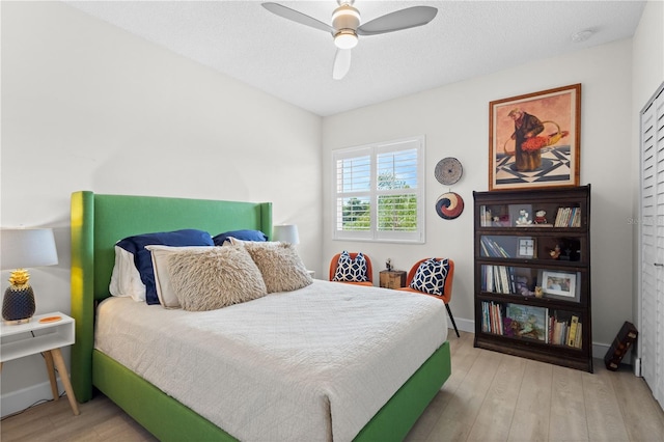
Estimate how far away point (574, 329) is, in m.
2.66
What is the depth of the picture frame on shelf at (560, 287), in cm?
275.6
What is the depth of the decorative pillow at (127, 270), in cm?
230.3
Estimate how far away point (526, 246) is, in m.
2.90
